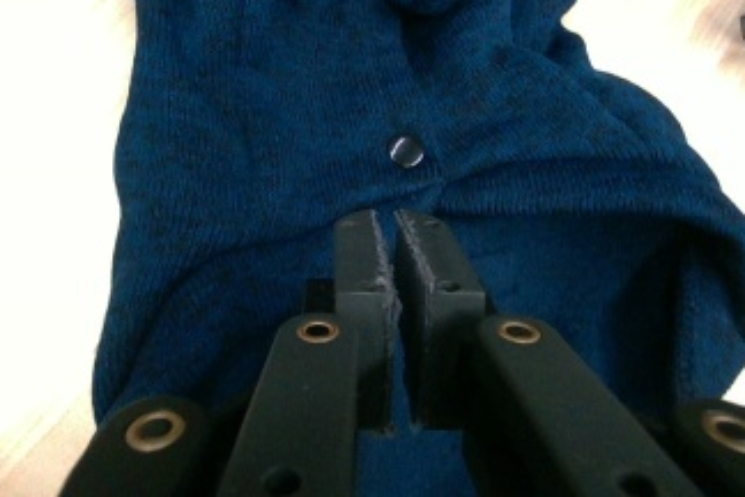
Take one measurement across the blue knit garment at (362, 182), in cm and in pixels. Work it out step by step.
Physical size ~ 19.3 cm
Opposite edges: (118, 182), (716, 182)
Apparent size = 716 - 118 = 598 px
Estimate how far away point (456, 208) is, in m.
0.17
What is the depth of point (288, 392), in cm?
6.0
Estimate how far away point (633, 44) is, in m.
0.21
